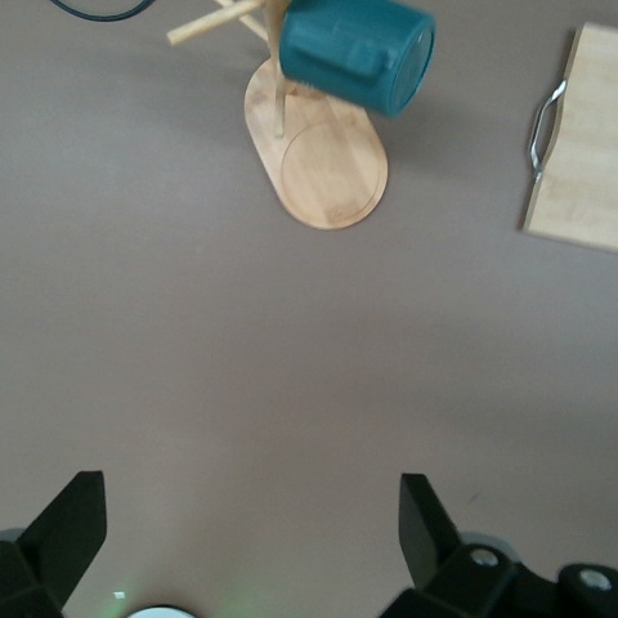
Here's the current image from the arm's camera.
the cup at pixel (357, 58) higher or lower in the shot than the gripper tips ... higher
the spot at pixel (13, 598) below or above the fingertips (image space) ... below
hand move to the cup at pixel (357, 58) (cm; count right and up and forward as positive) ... 6.2, 22.6, 20.6
